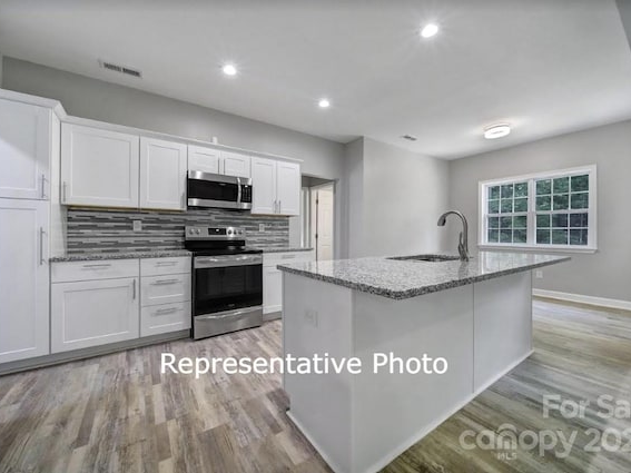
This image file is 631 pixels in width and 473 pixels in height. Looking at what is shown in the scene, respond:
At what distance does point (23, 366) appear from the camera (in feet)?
6.79

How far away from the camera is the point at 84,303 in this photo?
7.40ft

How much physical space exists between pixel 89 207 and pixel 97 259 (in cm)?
62

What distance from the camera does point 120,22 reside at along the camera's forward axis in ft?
6.51

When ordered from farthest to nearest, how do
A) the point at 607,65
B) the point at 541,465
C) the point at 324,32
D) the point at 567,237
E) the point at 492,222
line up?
the point at 492,222
the point at 567,237
the point at 607,65
the point at 324,32
the point at 541,465

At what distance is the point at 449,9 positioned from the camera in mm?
1929

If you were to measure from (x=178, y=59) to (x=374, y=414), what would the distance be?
3.08 metres

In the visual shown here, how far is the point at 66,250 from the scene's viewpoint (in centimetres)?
256

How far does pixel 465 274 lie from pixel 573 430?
1.14 m

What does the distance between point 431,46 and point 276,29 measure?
1.27 m

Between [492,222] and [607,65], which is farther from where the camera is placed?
[492,222]

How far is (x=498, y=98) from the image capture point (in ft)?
10.6

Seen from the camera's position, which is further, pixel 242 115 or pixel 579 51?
pixel 242 115

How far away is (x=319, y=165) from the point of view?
4.53 meters

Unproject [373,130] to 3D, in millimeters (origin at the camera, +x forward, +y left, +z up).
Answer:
(4278, -877, 1620)

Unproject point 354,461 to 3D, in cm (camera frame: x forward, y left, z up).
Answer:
(120, -16, -97)

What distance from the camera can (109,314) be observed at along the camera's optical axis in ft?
7.75

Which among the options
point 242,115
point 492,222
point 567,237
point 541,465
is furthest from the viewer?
point 492,222

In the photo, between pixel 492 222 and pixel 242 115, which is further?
pixel 492 222

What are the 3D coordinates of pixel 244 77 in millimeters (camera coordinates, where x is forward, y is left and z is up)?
(2752, 723, 1602)

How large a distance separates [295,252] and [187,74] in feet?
7.38

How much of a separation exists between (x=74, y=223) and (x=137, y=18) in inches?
75.9

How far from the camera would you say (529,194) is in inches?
196
